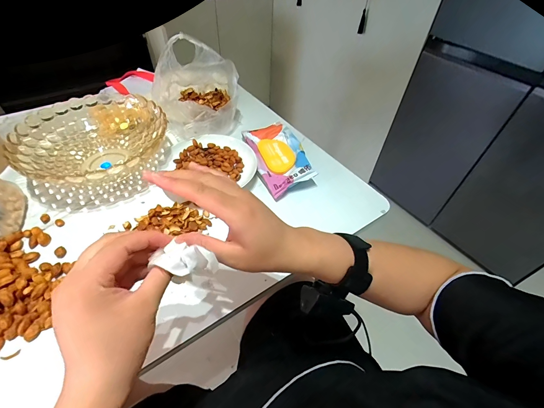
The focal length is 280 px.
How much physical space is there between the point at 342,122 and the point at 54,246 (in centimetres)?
145.3

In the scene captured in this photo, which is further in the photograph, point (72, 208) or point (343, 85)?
point (343, 85)

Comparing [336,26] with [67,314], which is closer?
[67,314]

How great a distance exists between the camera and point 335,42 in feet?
4.535

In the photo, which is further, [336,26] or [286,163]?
[336,26]

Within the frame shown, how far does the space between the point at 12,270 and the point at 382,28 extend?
4.672ft

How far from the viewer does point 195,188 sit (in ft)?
0.856

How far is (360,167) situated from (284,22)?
0.966 meters

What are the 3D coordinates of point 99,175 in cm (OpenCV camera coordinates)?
(-29.6, -4.9, 47.9)

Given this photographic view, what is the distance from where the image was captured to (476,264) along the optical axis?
53.91 inches

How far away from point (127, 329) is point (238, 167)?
1.423 feet

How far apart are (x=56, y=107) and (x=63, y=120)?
30mm

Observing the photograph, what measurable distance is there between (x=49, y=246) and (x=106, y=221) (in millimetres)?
93

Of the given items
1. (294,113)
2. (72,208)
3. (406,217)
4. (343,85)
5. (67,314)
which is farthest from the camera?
(294,113)

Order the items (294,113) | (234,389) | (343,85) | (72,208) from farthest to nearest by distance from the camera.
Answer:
(294,113)
(343,85)
(72,208)
(234,389)

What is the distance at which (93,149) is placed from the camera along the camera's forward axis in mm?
634

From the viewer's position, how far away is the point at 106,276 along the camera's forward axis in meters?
0.220

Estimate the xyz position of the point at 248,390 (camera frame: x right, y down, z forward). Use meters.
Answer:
(-0.034, 0.271, 0.406)

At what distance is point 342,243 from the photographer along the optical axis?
13.24 inches

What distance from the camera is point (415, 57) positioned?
3.481 feet

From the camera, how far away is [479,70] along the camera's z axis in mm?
1075

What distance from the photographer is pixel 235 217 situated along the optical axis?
261 millimetres

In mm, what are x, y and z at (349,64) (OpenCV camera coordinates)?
(374, -670, 1346)
